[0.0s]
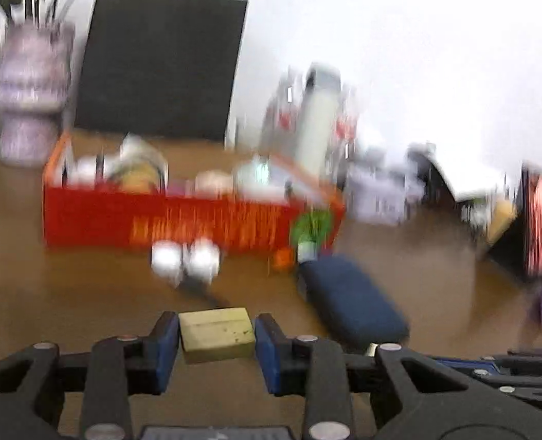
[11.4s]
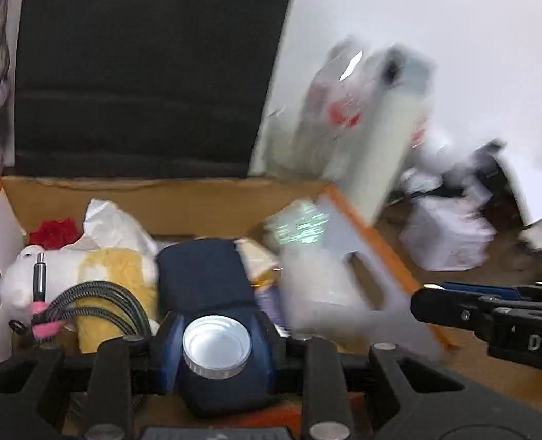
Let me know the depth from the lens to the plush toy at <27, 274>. I'd estimate 21.7 centimeters.
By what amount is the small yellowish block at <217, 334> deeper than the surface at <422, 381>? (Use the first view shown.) The small yellowish block at <217, 334> is 5.4 centimeters farther back.
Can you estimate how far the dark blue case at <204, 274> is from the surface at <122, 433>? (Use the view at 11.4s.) Looks like 21.4 centimeters.
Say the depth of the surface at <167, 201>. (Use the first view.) That's 34.6 centimeters.
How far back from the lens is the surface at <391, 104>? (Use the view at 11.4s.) Looks like 39.4 centimeters.
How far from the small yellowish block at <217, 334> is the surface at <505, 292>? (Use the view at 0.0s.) roughly 51.4 centimeters
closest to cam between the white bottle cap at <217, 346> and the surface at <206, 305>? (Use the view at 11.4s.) Pretty sure it's the white bottle cap at <217, 346>.
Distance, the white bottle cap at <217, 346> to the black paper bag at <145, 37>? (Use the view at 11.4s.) 29.1 centimeters or so.
